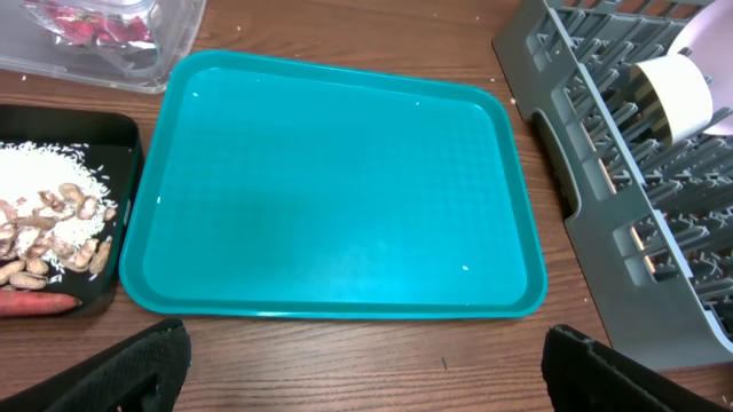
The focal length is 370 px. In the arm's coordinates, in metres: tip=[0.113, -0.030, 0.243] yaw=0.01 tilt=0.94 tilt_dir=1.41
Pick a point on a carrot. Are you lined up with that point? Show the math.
Carrot: at (21, 303)
Where the gripper would land if lowered vertically: (297, 377)
Offset right in the picture ≈ -0.209 m
Offset up in the picture ≈ 0.044 m
Picture right, in the arm's axes = (cos(yaw), sin(yaw)) = (cos(0.01), sin(0.01)) = (1.000, 0.010)
Picture up, in the arm's axes = (-sin(yaw), cos(yaw)) = (-0.010, 1.000)
Move = offset right × picture right + offset up × picture up = -0.209 × (1.000, 0.010) + 0.044 × (-0.010, 1.000) = (-0.209, 0.042) m
New position = tip + move = (0.113, -0.030) + (-0.209, 0.042) = (-0.096, 0.012) m
Distance to move = √((-0.209)² + 0.042²) = 0.213 m
Lined up (within 0.02 m)? 0.213 ≥ 0.02, so no
